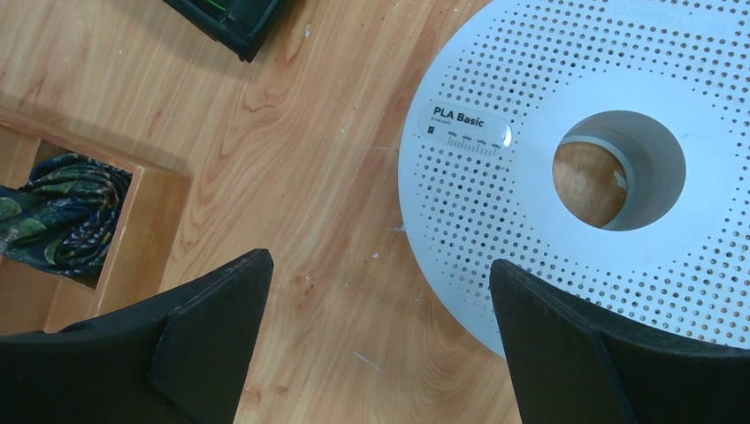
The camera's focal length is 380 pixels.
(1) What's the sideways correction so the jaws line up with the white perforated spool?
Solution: 3.0 inches to the right
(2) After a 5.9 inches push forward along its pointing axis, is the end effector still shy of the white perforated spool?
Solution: no
